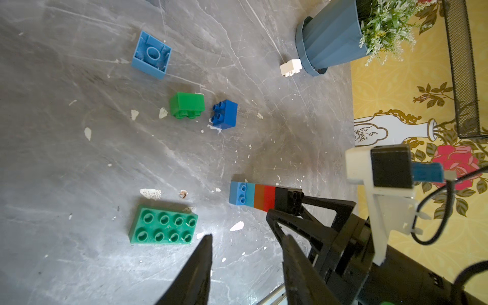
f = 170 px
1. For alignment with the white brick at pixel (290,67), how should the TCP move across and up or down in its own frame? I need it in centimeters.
9.3 cm to the right, 6.8 cm up
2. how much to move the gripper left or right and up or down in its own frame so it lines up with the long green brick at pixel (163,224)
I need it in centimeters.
8.6 cm to the left, 5.9 cm down
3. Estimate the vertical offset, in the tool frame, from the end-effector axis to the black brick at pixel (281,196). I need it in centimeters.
5.8 cm down
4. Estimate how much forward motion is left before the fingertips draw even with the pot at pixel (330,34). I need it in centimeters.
Roughly 35.6 cm
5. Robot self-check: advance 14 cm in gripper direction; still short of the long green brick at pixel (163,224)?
Nope
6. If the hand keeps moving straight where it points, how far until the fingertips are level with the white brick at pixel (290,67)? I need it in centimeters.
Roughly 31.8 cm
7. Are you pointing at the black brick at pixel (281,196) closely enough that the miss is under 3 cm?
Nope
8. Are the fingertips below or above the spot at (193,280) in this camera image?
Above
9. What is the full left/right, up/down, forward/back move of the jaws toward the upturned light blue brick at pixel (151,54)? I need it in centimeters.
10.3 cm to the left, 9.0 cm up, 14.9 cm forward
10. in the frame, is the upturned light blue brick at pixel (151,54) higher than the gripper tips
Yep
